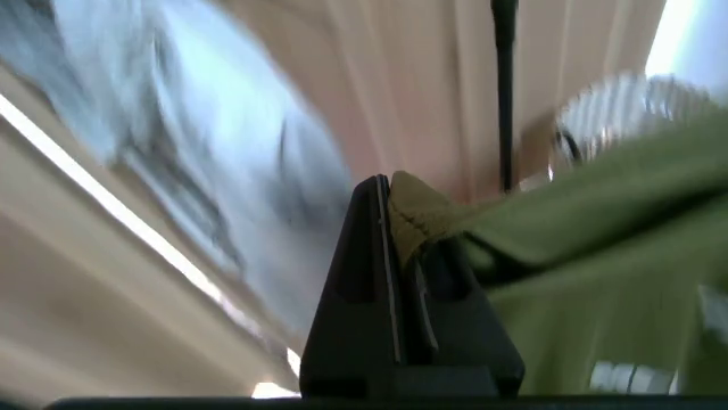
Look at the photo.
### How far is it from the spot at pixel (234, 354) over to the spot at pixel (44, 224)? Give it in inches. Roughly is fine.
It's about 18 inches.

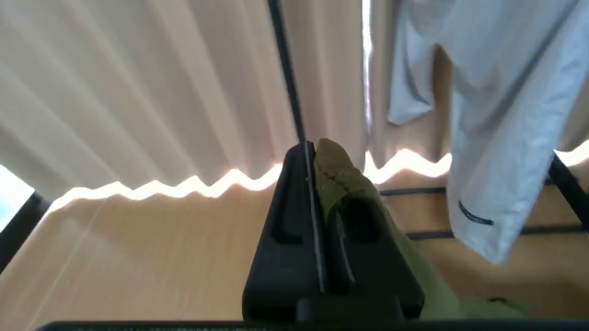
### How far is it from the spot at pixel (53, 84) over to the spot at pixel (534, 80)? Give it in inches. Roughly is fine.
It's about 44 inches.

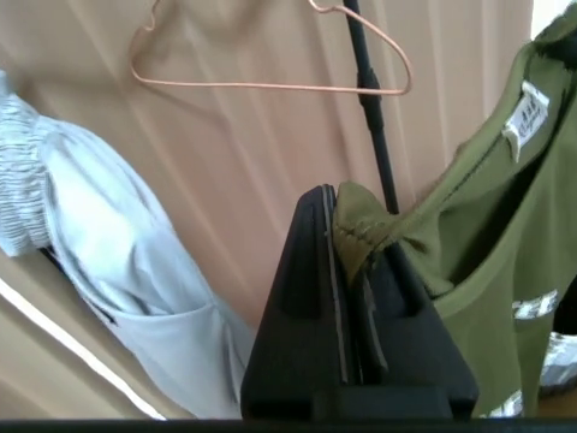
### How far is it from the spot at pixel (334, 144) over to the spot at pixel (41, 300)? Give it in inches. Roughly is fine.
It's about 23 inches.

